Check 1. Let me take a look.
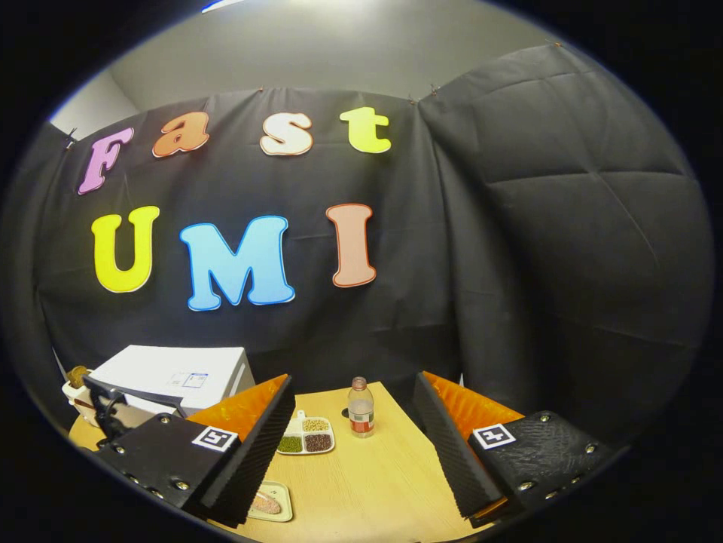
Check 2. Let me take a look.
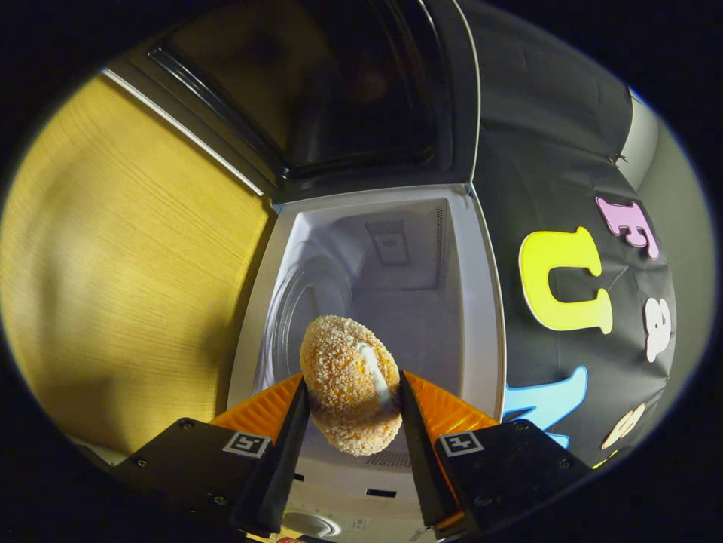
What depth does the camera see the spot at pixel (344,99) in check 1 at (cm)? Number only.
75.6
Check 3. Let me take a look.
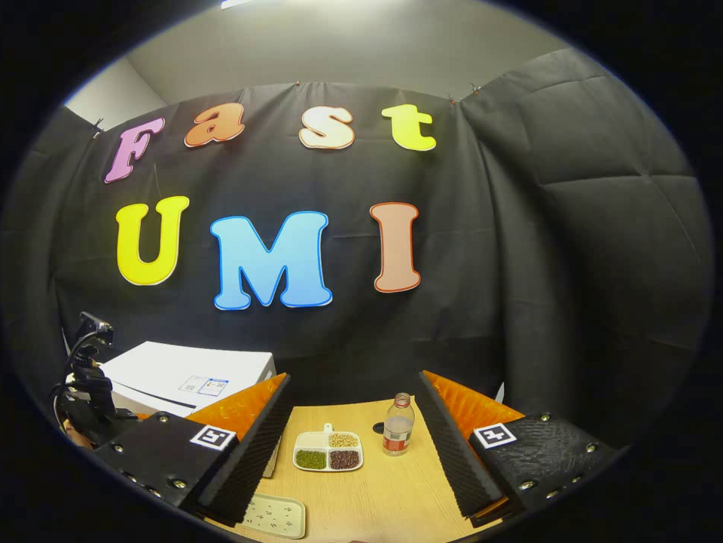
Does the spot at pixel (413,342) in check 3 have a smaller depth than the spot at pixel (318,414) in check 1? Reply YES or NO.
NO
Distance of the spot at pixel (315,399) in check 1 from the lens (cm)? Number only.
64.8
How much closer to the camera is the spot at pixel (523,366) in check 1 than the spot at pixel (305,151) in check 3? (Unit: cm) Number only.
13.4
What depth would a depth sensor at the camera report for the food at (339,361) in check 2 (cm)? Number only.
11.3
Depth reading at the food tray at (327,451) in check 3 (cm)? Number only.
40.5
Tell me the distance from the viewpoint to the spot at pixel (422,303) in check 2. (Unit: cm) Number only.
40.8
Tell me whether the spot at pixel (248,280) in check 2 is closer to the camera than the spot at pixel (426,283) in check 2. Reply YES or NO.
YES
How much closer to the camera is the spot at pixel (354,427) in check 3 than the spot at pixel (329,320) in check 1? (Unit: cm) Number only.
26.0
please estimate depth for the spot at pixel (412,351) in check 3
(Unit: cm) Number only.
72.9
